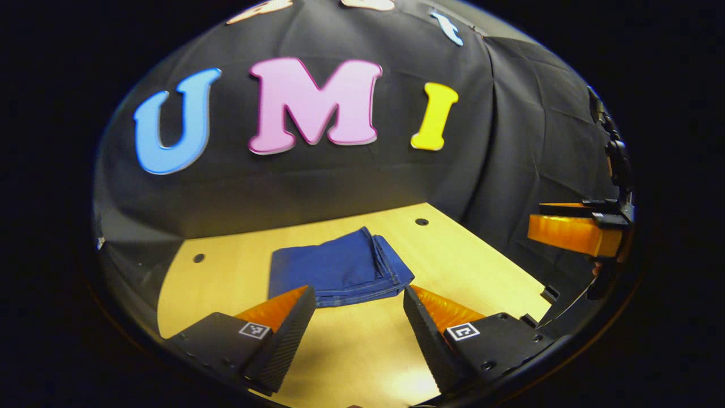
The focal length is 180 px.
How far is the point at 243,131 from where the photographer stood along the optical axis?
1.168 feet

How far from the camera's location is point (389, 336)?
0.927 feet

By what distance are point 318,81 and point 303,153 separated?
23.4 cm

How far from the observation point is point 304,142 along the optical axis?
446 mm

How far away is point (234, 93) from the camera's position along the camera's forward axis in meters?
0.280

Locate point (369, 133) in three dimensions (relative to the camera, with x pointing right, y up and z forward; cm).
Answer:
(2.0, 24.7, 49.2)

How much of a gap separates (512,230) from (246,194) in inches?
43.21

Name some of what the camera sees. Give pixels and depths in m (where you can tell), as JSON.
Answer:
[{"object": "folded jeans", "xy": [339, 272]}, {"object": "table", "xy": [482, 272], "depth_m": 0.414}]

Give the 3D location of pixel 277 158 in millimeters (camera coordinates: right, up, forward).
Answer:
(-231, 153, 443)

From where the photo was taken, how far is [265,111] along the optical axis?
13.74 inches

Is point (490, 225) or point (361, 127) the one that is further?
point (490, 225)

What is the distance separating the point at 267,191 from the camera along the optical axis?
494mm

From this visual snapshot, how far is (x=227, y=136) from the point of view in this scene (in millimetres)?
344

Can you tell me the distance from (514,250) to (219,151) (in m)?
1.258

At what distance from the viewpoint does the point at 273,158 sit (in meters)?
0.438

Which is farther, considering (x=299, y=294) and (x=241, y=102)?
(x=241, y=102)

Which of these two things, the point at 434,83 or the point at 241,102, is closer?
the point at 241,102

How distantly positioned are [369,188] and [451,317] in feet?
1.870
